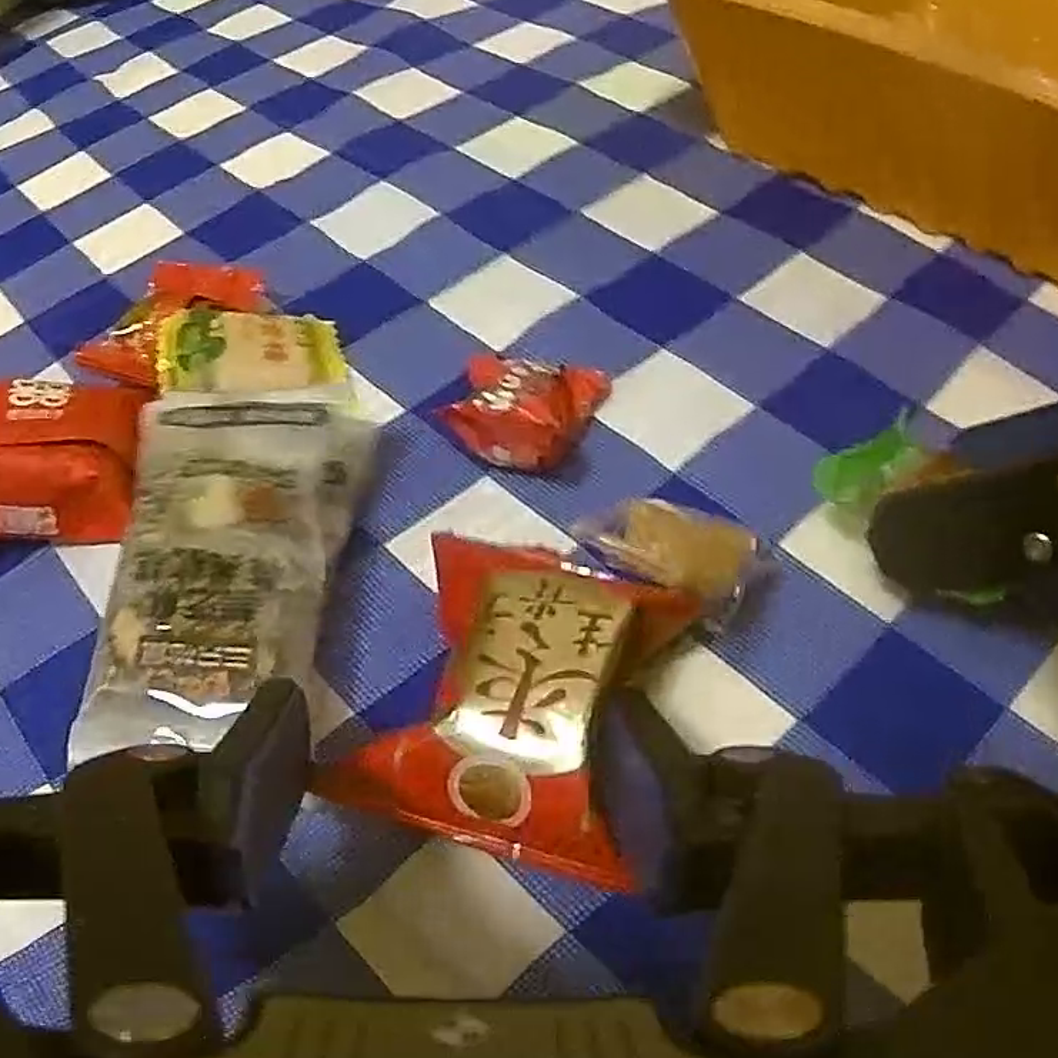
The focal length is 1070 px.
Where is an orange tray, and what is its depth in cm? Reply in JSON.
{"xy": [981, 120], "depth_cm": 21.9}
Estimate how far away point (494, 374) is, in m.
0.23
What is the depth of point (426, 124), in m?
0.34
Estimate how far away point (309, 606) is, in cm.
18.4
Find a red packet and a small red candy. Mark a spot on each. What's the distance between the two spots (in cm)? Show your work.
Red packet: at (544, 630), depth ~ 14.9 cm
Small red candy: at (521, 417), depth ~ 21.4 cm
Gap in the image plane ~ 3.2 cm
Depth gap = 21.4 - 14.9 = 6.5 cm
Total distance = sqrt(gap in the image plane**2 + depth gap**2) = sqrt(3.2**2 + 6.5**2) = 7.2 cm
